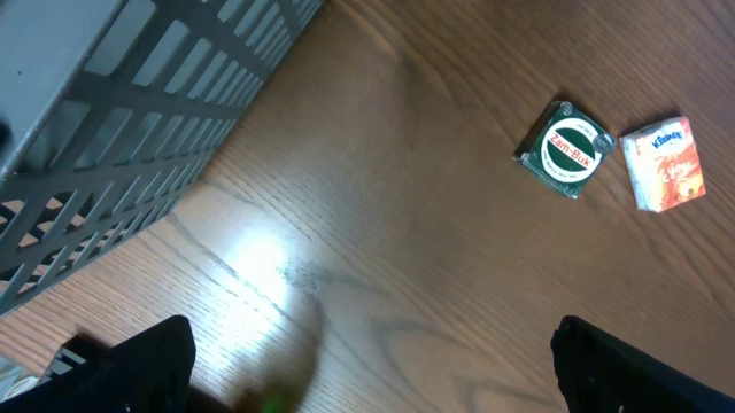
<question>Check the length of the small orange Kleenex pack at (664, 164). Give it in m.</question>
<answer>0.077</answer>
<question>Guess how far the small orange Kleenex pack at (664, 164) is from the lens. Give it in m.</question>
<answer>0.323</answer>
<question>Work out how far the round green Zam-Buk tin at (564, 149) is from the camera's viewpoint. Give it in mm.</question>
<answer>325</answer>
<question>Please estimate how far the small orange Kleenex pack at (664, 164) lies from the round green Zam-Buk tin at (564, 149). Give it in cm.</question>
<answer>8.8</answer>
